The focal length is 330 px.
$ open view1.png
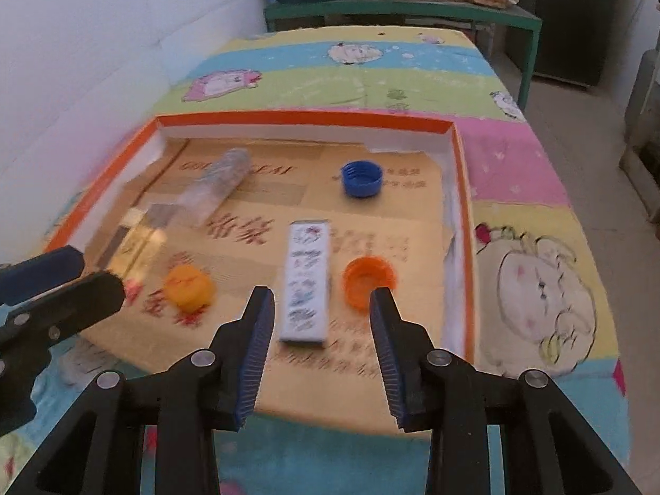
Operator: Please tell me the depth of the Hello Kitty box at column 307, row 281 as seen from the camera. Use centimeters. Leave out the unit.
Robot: 17.9
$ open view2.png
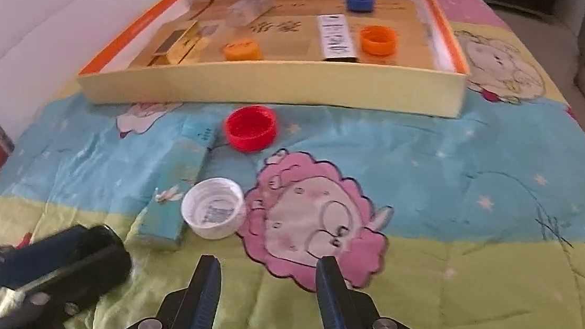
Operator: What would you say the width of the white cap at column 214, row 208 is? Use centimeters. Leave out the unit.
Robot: 3.1
